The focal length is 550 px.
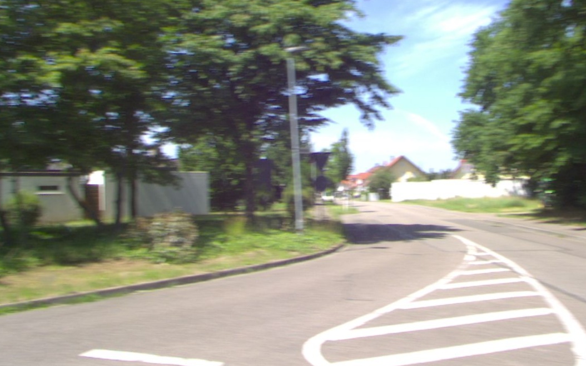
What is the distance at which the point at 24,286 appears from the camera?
826 centimetres

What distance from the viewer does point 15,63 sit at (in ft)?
38.5

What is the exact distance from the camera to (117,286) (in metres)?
8.91

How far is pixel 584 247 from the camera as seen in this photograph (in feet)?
46.7

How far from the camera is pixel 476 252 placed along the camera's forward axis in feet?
42.5

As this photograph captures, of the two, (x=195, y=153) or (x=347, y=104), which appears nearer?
(x=347, y=104)

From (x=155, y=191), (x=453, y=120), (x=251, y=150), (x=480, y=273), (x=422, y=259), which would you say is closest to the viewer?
(x=480, y=273)

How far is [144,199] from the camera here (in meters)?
29.6

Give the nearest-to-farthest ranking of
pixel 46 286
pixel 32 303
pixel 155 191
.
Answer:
1. pixel 32 303
2. pixel 46 286
3. pixel 155 191

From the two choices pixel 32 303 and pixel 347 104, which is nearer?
pixel 32 303

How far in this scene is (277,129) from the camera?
1686 cm

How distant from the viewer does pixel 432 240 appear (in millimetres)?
16754

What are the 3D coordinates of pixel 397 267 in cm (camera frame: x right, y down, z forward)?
(209, 163, 1073)

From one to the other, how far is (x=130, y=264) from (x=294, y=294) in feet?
13.3

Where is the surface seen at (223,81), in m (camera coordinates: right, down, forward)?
(-2.23, -3.16, 17.88)

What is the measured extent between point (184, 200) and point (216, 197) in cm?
577

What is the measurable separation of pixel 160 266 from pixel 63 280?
186cm

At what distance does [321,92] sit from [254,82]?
8.31ft

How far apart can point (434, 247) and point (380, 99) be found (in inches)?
185

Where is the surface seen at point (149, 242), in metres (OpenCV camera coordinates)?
(-3.04, 1.23, 11.79)

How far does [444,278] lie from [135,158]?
48.2 feet

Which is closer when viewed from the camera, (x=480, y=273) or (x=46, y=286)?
(x=46, y=286)

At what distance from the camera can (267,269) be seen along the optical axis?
11.2 meters
